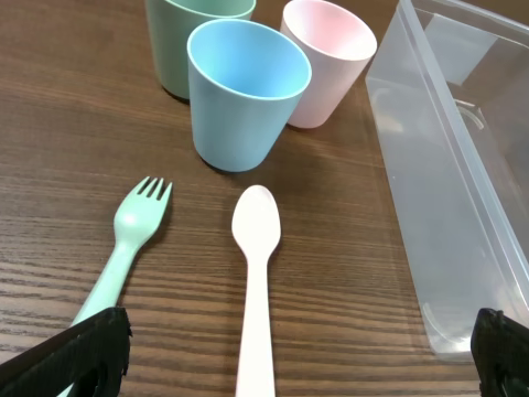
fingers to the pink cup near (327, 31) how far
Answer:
27.3 centimeters
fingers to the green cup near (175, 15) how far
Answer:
21.5 centimeters
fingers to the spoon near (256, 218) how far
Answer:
15.3 centimeters
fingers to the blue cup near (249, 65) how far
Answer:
21.1 centimeters
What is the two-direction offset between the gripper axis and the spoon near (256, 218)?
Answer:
3.1 centimeters to the left / 4.7 centimeters down
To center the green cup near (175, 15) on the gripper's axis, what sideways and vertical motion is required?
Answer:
8.1 centimeters to the left / 7.7 centimeters up
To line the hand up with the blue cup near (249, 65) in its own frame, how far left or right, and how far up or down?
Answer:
3.8 centimeters to the left / 4.5 centimeters up
